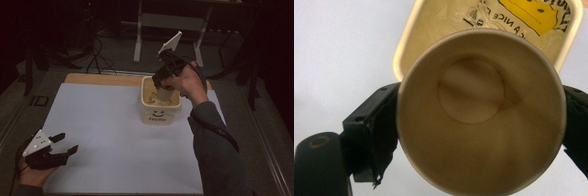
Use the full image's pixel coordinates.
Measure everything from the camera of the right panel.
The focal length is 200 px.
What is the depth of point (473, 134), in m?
0.14
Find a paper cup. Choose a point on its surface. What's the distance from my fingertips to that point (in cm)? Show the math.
Where the fingertips would meet: pixel (472, 97), depth ≈ 11.2 cm
Paper cup: pixel (480, 113), depth ≈ 16.1 cm
Forward = object depth − fingertip depth = 16.1 − 11.2 = 4.9 cm
Right of the fingertips ≈ 1.0 cm
Down from the fingertips ≈ 1.6 cm
Distance = √(forward² + right² + down²) = √(4.9² + 1.0² + 1.6²) = 5.3 cm
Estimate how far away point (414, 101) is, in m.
0.09
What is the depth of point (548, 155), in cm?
8.0
